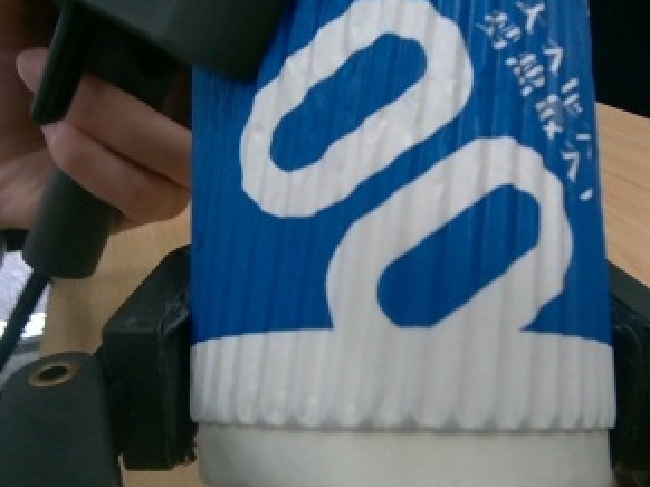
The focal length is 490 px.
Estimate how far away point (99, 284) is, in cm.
28.1
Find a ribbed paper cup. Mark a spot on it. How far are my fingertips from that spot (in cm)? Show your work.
Where the fingertips would meet: pixel (374, 271), depth ≈ 11.2 cm
Ribbed paper cup: pixel (405, 356), depth ≈ 5.4 cm
Ahead = object depth - fingertip depth = 5.4 - 11.2 = -5.8 cm
Right of the fingertips ≈ -0.1 cm
Down from the fingertips ≈ 0.6 cm
Distance = √(ahead² + right² + down²) = √((-5.8)² + (-0.1)² + 0.6²) = 5.8 cm
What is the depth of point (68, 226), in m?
0.15
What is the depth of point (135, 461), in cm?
6.9
